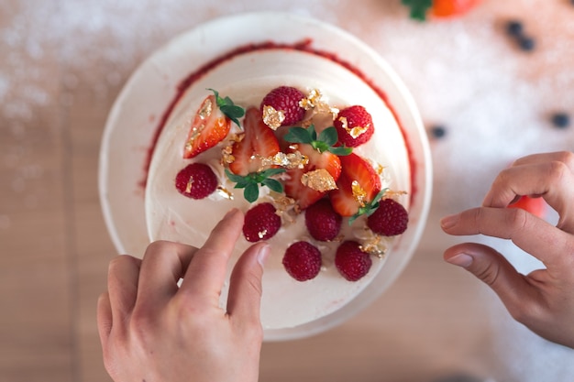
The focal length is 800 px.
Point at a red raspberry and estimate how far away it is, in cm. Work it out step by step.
Pixel: (285, 103)
Edges: (269, 92), (303, 116)
Span in pixels = √((303 - 269)² + (116 - 92)²) = 42 px
Physical span ≈ 2.3 cm
Depth = focal length · physical span / span in pixels = 800 · 2.3 / 42 = 43.8 cm
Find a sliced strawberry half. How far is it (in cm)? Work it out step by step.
Pixel: (253, 145)
Edges: (243, 175), (260, 112)
Span in pixels = √((260 - 243)² + (175 - 112)²) = 65 px
Physical span ≈ 3.7 cm
Depth = focal length · physical span / span in pixels = 800 · 3.7 / 65 = 45.5 cm
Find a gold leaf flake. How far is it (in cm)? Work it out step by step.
Pixel: (285, 160)
Edges: (261, 161), (308, 159)
Span in pixels = √((308 - 261)² + (161 - 159)²) = 47 px
Physical span ≈ 2.5 cm
Depth = focal length · physical span / span in pixels = 800 · 2.5 / 47 = 42.6 cm
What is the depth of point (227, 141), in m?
0.454
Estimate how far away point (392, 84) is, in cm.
52.1
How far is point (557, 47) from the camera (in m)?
0.573
